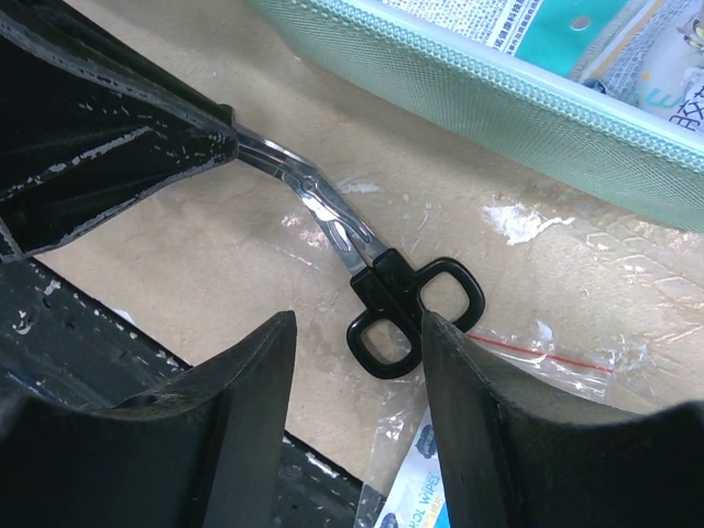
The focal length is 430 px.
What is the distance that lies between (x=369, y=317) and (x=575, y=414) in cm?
13.2

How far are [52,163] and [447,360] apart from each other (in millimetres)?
116

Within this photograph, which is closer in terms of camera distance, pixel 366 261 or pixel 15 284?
pixel 366 261

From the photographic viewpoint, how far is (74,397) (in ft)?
0.753

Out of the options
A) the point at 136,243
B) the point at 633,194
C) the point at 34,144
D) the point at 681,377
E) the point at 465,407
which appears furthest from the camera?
the point at 136,243

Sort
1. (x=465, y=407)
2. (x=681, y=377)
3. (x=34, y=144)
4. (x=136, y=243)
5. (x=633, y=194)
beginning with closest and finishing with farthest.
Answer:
(x=465, y=407) < (x=34, y=144) < (x=633, y=194) < (x=681, y=377) < (x=136, y=243)

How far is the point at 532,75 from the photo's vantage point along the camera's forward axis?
92 mm

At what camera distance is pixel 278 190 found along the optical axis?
0.194 meters

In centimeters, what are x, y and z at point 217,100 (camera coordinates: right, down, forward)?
(-6.5, -7.7, 19.4)

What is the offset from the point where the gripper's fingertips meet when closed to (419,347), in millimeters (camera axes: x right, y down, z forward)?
(27, 15, 37)

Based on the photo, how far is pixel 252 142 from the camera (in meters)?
0.192

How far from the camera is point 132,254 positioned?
215 mm

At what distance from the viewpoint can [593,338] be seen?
176mm

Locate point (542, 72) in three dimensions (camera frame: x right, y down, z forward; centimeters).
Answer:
(3.9, -4.3, 9.2)

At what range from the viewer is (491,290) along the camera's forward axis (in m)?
0.182

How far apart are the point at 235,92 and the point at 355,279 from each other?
9.9 cm

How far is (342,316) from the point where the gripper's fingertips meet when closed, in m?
0.048

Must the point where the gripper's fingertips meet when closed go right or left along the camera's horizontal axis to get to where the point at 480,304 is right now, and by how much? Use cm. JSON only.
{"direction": "right", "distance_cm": 5.1}

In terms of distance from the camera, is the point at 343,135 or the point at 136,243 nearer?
the point at 343,135

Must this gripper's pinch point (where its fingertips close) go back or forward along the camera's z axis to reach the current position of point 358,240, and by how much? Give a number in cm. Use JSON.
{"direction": "forward", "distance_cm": 3.9}

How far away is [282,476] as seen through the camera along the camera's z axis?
0.212m

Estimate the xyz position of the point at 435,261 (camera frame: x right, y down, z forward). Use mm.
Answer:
(31, -4, 183)

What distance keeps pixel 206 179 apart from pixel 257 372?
132 millimetres

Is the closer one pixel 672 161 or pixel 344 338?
pixel 672 161

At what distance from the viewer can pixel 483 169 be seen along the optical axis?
6.88 inches

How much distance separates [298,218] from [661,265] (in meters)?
0.149

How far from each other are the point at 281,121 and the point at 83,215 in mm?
91
